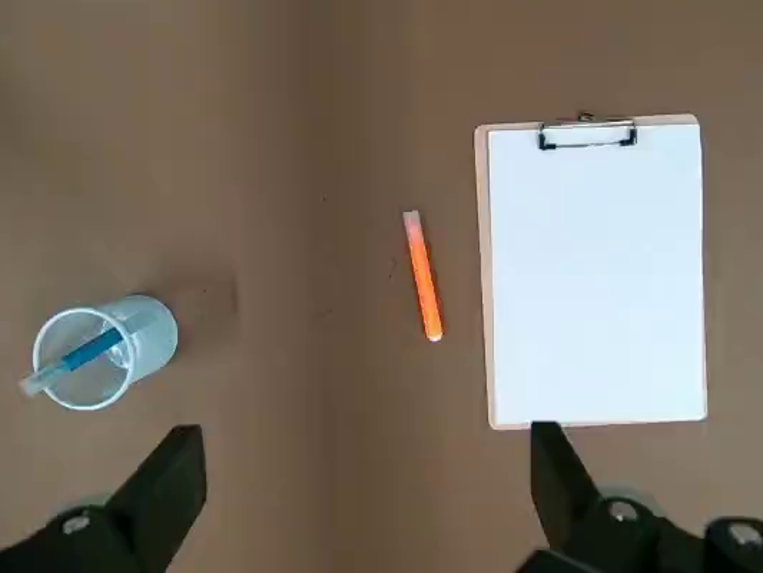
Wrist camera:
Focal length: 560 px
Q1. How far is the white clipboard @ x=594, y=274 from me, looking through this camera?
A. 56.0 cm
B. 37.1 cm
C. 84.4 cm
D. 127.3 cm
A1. A

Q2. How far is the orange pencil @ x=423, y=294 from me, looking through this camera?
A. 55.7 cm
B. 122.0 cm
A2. A

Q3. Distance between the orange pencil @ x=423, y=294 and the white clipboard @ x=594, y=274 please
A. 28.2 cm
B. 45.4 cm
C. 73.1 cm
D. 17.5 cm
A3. D

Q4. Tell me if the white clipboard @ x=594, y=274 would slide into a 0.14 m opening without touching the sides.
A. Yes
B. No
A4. B

